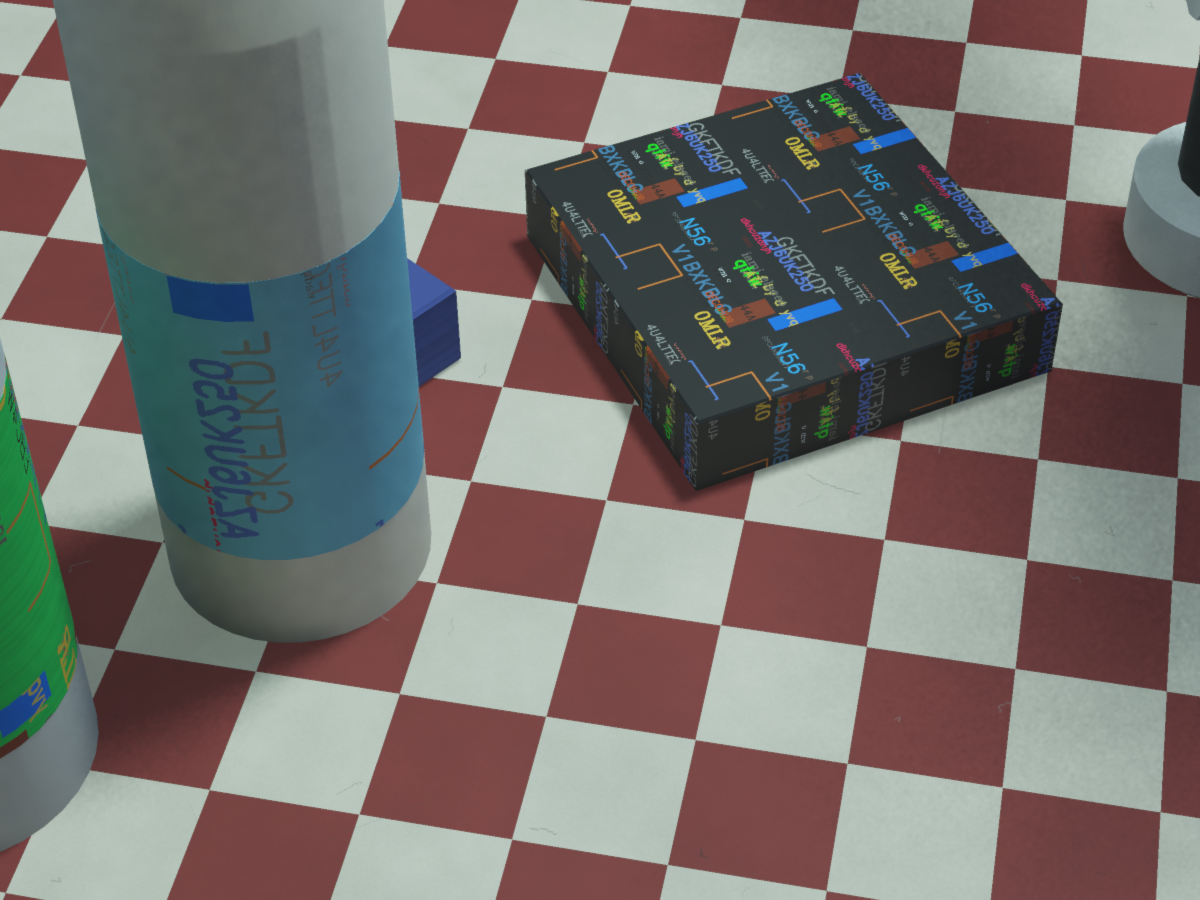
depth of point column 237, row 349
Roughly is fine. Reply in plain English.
It's about 69 centimetres away.
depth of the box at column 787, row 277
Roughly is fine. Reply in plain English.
It's about 85 centimetres away.
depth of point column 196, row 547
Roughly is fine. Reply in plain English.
It's about 76 centimetres away.
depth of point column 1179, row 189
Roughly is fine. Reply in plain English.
It's about 88 centimetres away.
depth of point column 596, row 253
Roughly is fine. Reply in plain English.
It's about 86 centimetres away.
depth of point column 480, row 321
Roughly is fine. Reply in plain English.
It's about 89 centimetres away.
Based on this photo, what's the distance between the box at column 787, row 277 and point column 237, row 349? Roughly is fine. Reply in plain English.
~24 centimetres
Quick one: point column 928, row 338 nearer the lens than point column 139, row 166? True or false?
false
